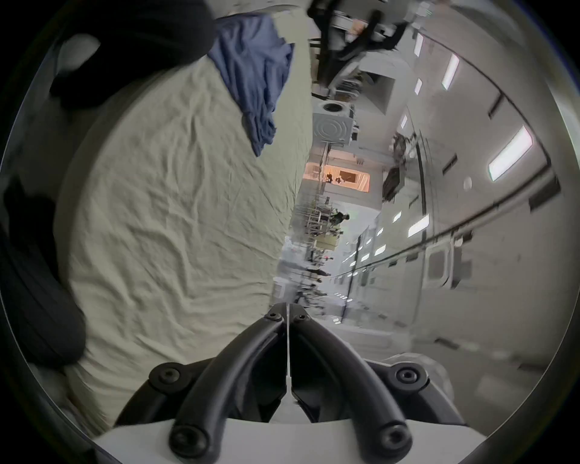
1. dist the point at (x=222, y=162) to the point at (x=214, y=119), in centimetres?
Around 10 centimetres.
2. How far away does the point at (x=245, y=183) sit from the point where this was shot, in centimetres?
Estimated at 48 centimetres.
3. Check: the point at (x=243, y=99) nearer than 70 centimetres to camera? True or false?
true
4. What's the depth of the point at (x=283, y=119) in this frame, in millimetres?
Maybe 580 millimetres.
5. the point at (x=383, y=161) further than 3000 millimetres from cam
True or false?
true
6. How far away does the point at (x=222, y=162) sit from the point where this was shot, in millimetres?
354 millimetres, roughly.
